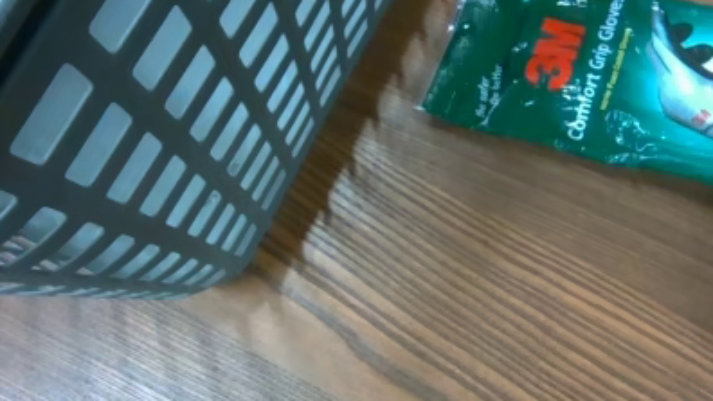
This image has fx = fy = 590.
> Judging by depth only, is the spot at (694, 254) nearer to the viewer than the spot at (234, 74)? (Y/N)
N.
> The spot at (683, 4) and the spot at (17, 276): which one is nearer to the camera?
The spot at (17, 276).
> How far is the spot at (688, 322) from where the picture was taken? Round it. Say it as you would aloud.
Thirty-four centimetres.
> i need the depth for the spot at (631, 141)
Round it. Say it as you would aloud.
Thirty-six centimetres.
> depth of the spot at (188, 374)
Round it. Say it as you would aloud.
Thirty-eight centimetres.
